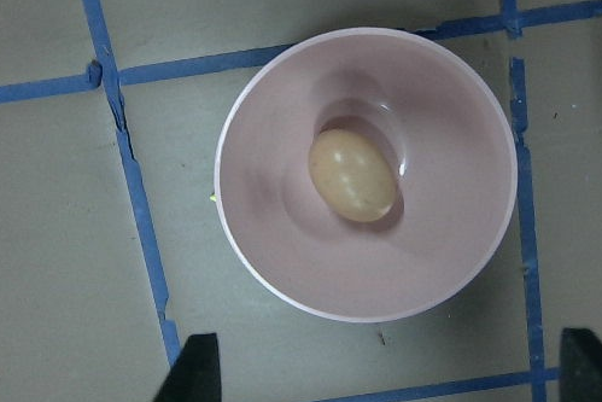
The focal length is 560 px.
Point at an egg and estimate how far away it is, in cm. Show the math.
Position in the image: (351, 174)
Edge pixels: (324, 132), (378, 219)
Size in the image = √((378 - 324)² + (219 - 132)²) = 102 px
True size ≈ 5.7 cm
Distance from the camera = focal length · true size / size in the image = 560 · 5.7 / 102 = 31.3 cm
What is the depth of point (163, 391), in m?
0.118
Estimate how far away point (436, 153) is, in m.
0.324
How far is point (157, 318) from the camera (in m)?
0.365
